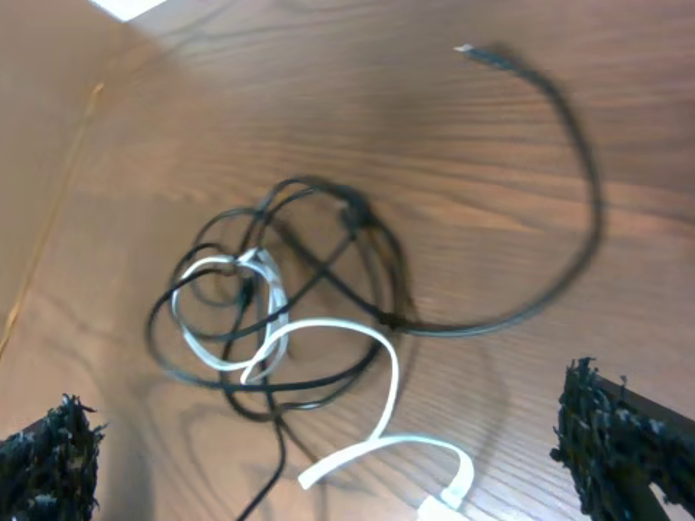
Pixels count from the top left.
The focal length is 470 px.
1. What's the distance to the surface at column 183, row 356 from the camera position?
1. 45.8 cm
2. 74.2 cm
1
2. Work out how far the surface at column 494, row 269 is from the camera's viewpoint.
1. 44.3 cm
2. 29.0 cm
2
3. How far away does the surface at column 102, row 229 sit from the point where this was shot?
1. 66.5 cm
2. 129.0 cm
1
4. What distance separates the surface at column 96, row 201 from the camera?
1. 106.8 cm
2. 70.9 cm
2
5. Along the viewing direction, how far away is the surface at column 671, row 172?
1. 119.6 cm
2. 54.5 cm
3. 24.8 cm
3
